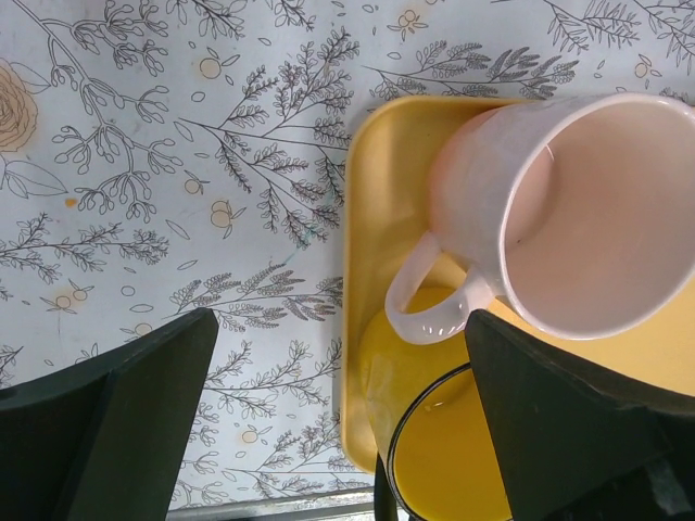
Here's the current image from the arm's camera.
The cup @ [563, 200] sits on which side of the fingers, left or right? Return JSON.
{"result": "right"}
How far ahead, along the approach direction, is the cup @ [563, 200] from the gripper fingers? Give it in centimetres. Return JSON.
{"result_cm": 8.7}
